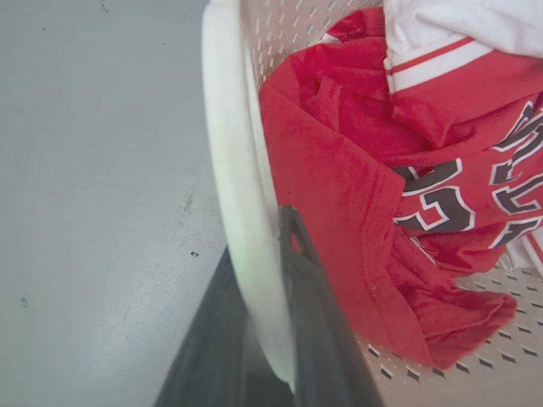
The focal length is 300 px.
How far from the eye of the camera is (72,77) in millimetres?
387

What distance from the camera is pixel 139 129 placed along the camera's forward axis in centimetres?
38.7

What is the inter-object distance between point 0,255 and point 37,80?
0.23 meters

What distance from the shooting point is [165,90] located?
390 millimetres

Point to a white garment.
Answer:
(469, 15)

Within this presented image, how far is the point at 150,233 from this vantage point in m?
0.38

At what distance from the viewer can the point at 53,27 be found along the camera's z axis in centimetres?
38.3

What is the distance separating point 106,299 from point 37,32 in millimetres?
359

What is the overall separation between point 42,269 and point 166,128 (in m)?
0.24

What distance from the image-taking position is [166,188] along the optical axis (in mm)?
381

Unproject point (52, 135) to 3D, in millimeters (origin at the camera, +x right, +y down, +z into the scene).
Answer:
(-284, -88, 388)

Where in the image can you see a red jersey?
(352,168)

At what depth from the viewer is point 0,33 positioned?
1.249ft

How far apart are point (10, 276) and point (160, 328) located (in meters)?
0.20

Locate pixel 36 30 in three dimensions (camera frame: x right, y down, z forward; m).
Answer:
(-0.309, -0.228, 0.382)

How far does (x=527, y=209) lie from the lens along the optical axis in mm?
206
